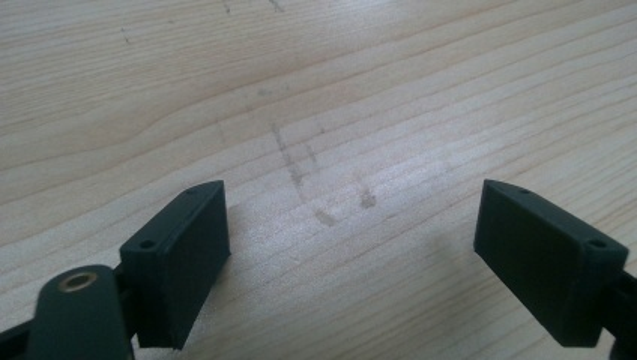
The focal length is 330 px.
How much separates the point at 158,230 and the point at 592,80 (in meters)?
0.184

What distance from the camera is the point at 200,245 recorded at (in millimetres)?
75

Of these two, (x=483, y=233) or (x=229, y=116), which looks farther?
(x=229, y=116)

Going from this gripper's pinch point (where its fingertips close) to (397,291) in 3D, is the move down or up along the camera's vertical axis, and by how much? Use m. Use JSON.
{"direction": "down", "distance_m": 0.029}

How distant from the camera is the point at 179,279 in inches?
2.62

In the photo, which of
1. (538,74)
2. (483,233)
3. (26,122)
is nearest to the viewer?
(483,233)

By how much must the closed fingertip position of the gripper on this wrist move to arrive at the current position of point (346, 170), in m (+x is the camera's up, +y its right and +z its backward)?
(0.011, 0.001, -0.007)

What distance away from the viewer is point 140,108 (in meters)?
0.122

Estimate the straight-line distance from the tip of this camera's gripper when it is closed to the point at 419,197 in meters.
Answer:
0.028

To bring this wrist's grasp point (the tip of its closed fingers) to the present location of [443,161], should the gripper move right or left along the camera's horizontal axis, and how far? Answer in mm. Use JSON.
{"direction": "right", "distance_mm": 38}

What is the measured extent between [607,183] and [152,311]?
161 millimetres

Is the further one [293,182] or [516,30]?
[516,30]

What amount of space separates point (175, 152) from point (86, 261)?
4.5cm

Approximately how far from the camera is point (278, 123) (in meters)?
0.125

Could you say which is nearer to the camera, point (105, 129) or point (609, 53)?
point (105, 129)

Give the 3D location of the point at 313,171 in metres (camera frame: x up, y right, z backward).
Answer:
(0.003, -0.002, -0.119)

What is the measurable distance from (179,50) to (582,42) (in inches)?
7.22

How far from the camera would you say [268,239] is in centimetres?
10.9

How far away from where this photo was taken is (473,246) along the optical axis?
0.112 m

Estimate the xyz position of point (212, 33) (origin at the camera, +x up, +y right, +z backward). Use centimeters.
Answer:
(6.2, -4.5, -13.7)

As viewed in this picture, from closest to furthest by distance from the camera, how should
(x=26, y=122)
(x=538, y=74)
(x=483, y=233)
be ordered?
(x=483, y=233) → (x=26, y=122) → (x=538, y=74)

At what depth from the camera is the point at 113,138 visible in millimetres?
117

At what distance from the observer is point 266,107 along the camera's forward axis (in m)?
0.127

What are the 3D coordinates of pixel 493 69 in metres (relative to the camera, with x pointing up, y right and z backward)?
(0.049, 0.077, -0.143)

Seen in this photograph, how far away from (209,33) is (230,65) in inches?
0.75

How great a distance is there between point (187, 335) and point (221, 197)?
0.034 m

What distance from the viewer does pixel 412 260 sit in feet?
0.362
